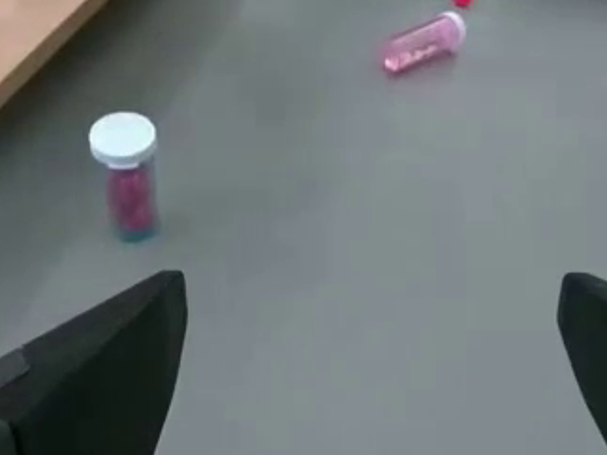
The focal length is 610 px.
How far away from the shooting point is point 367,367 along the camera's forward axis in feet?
0.881

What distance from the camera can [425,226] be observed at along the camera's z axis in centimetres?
32.0

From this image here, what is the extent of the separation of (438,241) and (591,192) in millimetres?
109

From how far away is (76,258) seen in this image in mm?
283

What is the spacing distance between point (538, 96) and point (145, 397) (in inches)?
14.83

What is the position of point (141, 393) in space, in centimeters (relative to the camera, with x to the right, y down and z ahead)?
(-2.3, 2.3, 8.8)

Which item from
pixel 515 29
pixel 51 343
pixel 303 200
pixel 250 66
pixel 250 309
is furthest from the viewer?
pixel 515 29

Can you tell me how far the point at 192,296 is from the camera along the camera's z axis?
27.9cm

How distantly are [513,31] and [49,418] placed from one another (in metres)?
0.453

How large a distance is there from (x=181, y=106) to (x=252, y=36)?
3.27 inches

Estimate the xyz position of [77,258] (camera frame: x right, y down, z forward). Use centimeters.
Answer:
(-10.3, 1.4, 28.3)

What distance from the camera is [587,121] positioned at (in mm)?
392

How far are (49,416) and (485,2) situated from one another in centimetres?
47.4

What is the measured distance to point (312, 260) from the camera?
0.299m

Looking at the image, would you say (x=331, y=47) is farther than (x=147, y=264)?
Yes

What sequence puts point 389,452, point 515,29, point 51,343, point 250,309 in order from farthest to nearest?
point 515,29 → point 250,309 → point 389,452 → point 51,343

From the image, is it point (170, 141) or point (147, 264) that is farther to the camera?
point (170, 141)

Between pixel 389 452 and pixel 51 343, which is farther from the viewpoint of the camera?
pixel 389 452

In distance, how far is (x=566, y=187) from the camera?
1.157ft

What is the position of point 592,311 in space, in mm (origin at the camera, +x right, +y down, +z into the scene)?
(46, 13, 95)

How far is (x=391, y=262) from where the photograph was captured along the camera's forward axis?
304 mm

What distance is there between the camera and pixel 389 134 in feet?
1.182
